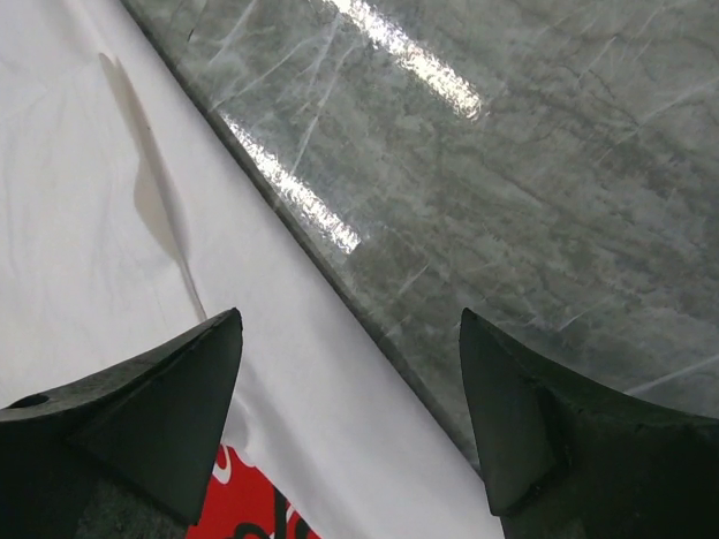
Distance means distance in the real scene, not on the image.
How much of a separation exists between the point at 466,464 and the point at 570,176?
12.0 centimetres

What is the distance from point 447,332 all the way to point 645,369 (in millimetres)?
68

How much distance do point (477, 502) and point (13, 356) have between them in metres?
0.290

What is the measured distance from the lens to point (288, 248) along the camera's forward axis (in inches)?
7.49

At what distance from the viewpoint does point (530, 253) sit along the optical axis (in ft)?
0.514

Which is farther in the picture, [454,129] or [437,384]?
[437,384]

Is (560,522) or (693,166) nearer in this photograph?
(560,522)

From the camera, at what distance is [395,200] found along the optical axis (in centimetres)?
17.0

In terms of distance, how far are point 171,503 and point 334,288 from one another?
10.7 cm

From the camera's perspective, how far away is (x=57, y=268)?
24.6cm

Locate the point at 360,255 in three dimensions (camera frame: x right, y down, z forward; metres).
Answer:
(0.000, -0.006, 0.181)

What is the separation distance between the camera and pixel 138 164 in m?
0.205

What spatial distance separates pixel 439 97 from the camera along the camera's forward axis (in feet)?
0.510

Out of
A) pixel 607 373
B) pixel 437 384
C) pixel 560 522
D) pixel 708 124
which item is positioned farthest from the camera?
pixel 437 384

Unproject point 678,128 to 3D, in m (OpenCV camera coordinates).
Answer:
(0.095, -0.042, 0.132)

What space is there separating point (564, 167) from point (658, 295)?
5.2cm

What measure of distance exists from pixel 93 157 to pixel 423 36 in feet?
0.536

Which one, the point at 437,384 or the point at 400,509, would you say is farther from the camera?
the point at 400,509

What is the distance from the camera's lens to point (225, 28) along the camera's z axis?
180mm

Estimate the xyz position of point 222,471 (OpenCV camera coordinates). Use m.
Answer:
(-0.072, 0.107, 0.240)

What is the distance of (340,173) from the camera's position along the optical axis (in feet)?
0.577

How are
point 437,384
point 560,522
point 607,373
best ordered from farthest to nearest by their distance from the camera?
point 437,384 > point 607,373 > point 560,522

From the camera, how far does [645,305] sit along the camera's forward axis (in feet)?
0.481
